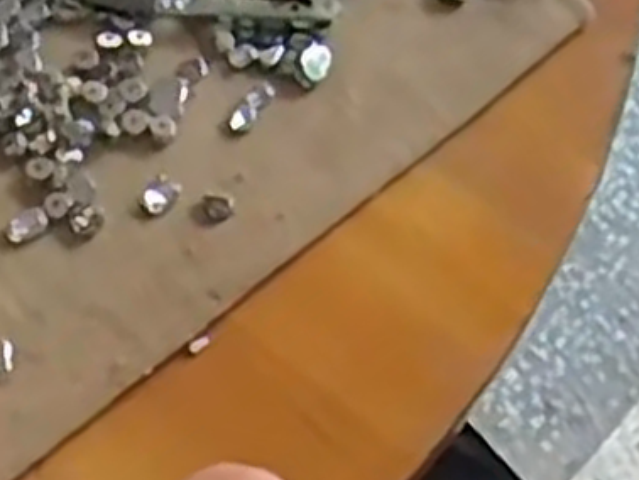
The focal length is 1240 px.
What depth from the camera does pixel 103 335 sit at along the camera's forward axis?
403 millimetres

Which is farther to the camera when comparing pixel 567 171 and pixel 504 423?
pixel 504 423

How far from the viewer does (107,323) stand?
405mm

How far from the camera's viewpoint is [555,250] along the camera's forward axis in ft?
1.472

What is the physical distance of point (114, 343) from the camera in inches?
15.79

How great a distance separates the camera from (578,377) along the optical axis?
1.215m

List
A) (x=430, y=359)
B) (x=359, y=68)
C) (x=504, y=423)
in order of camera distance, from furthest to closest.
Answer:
(x=504, y=423), (x=359, y=68), (x=430, y=359)

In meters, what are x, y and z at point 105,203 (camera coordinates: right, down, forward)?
(-0.074, -0.012, 0.428)

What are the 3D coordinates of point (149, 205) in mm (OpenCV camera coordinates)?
(-59, -12, 426)

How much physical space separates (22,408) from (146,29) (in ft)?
0.508

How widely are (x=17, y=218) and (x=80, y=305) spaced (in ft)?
0.127

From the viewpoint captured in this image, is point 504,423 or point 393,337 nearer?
point 393,337

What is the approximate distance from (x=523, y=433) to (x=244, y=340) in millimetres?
811

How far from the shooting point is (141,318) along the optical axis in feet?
1.336

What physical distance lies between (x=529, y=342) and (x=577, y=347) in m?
0.044

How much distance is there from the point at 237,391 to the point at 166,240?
0.186ft

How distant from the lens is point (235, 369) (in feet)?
1.345

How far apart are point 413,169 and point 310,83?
5.0 centimetres

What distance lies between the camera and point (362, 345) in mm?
416

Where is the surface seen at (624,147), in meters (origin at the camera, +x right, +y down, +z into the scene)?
(0.322, -0.099, 1.354)

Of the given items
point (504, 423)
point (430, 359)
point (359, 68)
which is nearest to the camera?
point (430, 359)

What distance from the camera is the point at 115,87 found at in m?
0.447
